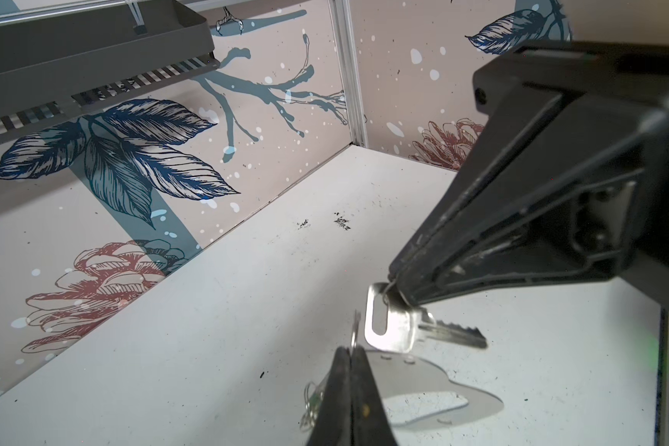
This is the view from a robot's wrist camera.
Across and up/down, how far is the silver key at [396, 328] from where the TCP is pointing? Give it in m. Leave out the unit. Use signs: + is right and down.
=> (+0.020, -0.004)
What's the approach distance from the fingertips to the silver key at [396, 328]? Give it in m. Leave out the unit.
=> 0.009
